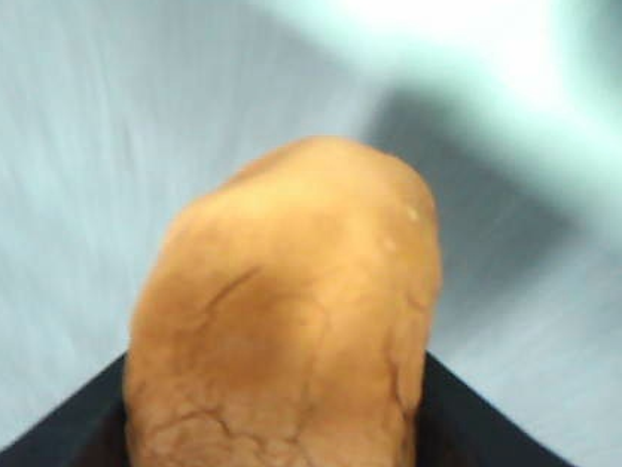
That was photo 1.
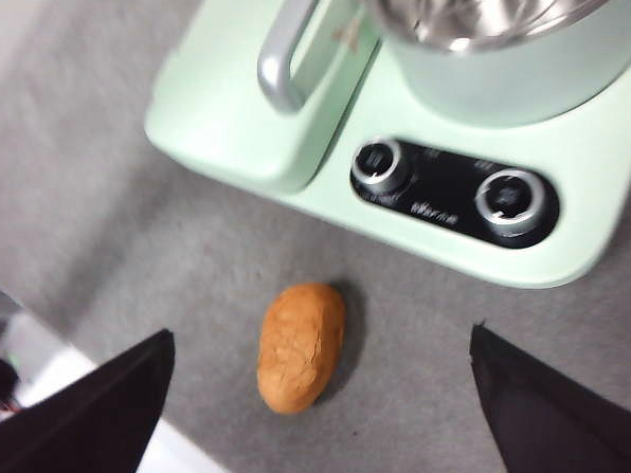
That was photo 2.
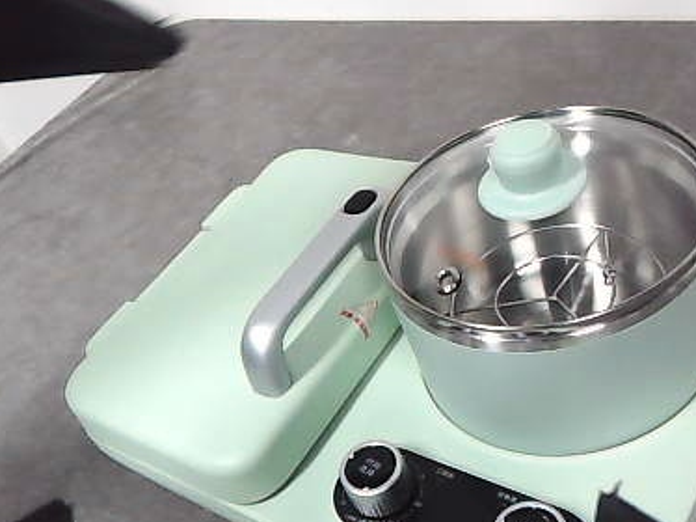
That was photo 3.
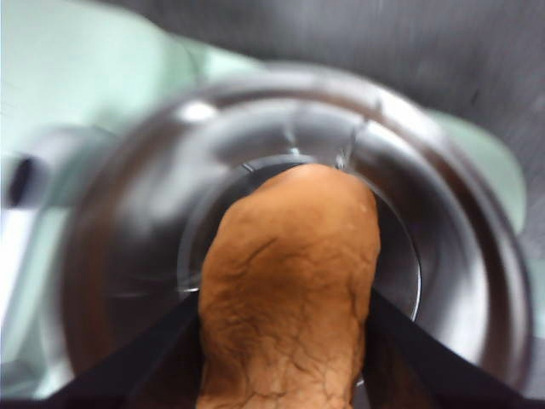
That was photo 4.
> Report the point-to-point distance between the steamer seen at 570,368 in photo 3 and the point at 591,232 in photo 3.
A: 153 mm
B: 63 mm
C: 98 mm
B
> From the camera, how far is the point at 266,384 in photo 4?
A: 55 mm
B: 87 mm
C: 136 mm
B
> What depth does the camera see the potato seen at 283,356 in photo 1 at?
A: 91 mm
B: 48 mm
A
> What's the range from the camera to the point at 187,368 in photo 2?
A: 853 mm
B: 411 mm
B
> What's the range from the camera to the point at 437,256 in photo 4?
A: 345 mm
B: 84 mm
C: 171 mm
C
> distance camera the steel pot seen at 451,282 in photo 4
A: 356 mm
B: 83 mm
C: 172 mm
C
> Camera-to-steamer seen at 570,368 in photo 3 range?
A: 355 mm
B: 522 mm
A
